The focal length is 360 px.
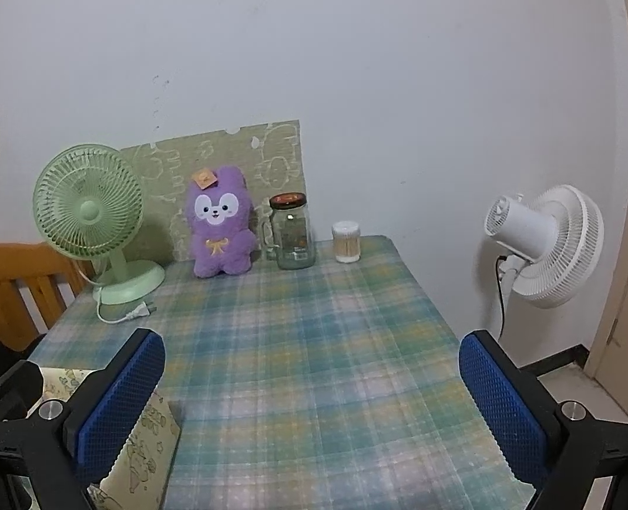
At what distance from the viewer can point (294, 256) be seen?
27.63 inches

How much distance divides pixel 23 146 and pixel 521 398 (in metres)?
0.984

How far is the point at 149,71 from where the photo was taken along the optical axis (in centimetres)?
62.4

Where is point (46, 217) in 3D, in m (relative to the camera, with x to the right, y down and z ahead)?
(-0.464, -0.057, 0.500)

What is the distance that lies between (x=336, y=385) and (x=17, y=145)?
88.6 cm

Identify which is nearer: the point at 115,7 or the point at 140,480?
the point at 140,480

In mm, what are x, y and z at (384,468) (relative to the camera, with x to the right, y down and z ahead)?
(68, 209, 305)

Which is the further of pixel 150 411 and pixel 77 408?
pixel 150 411

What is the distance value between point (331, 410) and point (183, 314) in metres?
0.333

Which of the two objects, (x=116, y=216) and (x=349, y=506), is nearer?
(x=349, y=506)

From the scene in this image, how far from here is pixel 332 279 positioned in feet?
2.152

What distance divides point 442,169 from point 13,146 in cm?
105.0

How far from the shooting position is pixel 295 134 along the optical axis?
2.355 ft

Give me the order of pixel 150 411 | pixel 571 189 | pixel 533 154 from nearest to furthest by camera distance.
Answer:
pixel 150 411, pixel 571 189, pixel 533 154

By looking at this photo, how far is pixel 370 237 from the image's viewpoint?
81.2 cm

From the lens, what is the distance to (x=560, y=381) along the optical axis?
111.0 centimetres

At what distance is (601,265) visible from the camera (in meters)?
0.961

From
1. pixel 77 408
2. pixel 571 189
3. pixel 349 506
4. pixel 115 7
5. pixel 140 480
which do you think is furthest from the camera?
pixel 571 189

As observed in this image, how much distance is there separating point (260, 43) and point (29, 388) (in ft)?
2.331

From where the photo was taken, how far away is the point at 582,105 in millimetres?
735

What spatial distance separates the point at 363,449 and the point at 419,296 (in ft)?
0.989

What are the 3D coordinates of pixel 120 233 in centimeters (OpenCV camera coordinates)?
(-34.9, -3.4, 58.8)

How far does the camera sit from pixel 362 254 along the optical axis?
73.9 centimetres
